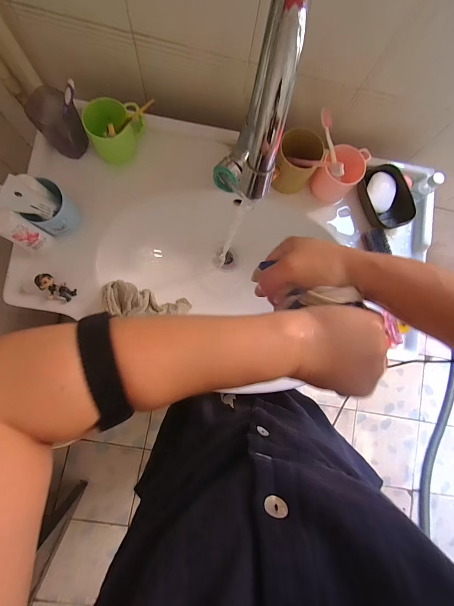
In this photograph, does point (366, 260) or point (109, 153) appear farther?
point (109, 153)

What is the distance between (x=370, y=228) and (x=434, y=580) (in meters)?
0.57

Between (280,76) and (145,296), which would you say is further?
(145,296)

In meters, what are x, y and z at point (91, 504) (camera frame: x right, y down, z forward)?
(-0.547, 0.814, 1.204)

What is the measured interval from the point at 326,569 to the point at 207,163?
66.4 cm

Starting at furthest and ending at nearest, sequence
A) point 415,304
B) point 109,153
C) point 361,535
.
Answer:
point 109,153 → point 415,304 → point 361,535

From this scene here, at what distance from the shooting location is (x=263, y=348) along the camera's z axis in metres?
0.23

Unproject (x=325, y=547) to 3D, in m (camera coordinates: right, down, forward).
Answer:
(0.056, 0.140, 0.170)

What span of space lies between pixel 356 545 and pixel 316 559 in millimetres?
24

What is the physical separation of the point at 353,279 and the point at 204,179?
48.4 centimetres

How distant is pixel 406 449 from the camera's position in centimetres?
136.9

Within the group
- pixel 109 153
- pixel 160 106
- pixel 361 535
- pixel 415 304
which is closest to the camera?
pixel 361 535

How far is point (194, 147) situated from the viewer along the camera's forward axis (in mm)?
625

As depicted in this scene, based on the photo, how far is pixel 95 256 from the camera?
0.57 metres

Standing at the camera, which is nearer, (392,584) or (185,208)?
(392,584)

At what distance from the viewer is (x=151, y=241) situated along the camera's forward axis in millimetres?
650

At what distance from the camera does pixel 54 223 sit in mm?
522

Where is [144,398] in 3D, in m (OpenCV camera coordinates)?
(-0.055, 0.063, 0.197)

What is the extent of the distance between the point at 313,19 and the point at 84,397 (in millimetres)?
698

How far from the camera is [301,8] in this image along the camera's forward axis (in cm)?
20.7

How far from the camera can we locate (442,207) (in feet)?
4.90

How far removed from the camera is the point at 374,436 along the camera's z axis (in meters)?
1.39

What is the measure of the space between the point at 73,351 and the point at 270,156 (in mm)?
223
